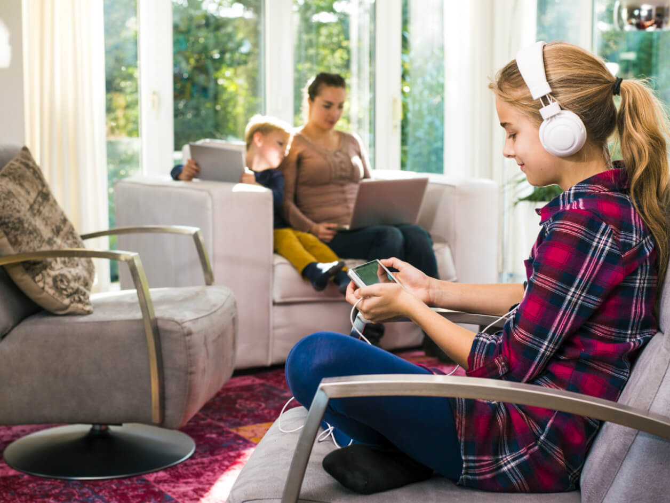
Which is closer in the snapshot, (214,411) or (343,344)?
(343,344)

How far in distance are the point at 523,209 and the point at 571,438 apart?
12.1ft

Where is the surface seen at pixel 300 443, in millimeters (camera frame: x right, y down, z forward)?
(-41, 224, 892)

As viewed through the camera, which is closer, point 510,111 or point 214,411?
point 510,111

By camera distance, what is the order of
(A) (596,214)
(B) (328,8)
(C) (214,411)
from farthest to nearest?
1. (B) (328,8)
2. (C) (214,411)
3. (A) (596,214)

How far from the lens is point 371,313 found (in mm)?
1169

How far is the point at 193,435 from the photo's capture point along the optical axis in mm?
2172

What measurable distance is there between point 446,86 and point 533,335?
388 centimetres

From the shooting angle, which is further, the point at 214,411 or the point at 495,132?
the point at 495,132

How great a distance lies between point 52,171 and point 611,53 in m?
3.14

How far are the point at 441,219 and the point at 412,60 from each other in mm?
1978

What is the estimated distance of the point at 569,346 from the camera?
1.05m

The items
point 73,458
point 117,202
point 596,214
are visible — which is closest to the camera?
point 596,214

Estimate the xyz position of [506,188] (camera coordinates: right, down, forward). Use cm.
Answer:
(104, -38, 464)

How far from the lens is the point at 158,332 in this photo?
6.21 ft

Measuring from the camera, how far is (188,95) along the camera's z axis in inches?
163

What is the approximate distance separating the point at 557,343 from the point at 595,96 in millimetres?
367

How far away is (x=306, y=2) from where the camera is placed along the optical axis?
14.6 ft

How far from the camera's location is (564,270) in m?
1.00

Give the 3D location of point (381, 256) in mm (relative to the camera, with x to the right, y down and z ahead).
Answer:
(170, 17, 2816)

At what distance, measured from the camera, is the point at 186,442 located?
6.89ft

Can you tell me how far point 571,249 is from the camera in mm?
1005

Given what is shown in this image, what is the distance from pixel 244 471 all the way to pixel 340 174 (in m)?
2.22
